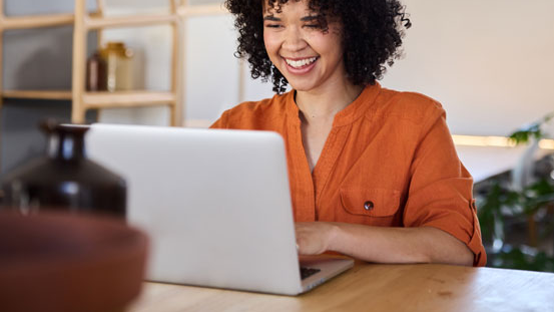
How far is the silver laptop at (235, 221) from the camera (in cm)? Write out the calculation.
Edges: (90, 125), (352, 265)
Actual size ≈ 42.4 cm
Size in the image = sqrt((352 - 90)^2 + (265 - 125)^2) = 297 px
Focal length ≈ 810 px
Depth = focal length * actual size / size in the image = 810 * 42.4 / 297 = 115.6 cm
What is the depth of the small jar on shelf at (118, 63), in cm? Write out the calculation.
Edges: (114, 41), (122, 90)
Actual size ≈ 25.4 cm
Size in the image = sqrt((122 - 114)^2 + (90 - 41)^2) = 50 px
Depth = focal length * actual size / size in the image = 810 * 25.4 / 50 = 411.5 cm
